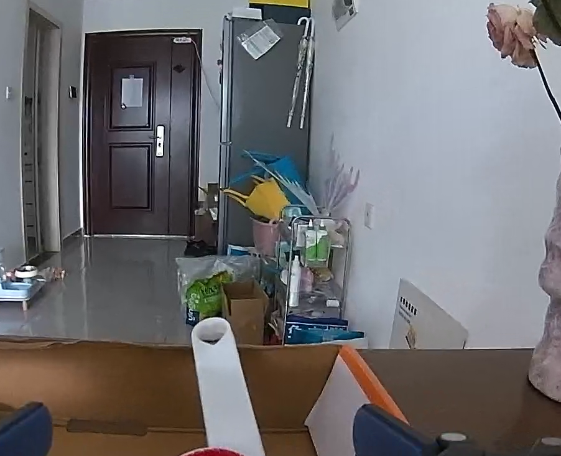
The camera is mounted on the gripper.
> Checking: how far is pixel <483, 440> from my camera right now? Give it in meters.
About 0.312 meters from the camera.
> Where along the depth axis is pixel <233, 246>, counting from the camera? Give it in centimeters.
Estimated at 291.4 centimeters.
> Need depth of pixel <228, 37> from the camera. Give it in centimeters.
The camera is 272.4 centimeters from pixel <228, 37>.
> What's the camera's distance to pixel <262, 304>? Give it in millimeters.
It's roughly 2096 millimeters from the lens.
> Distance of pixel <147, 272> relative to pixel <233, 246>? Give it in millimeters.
Looks like 918 millimeters.
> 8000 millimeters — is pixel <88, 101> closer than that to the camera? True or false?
true
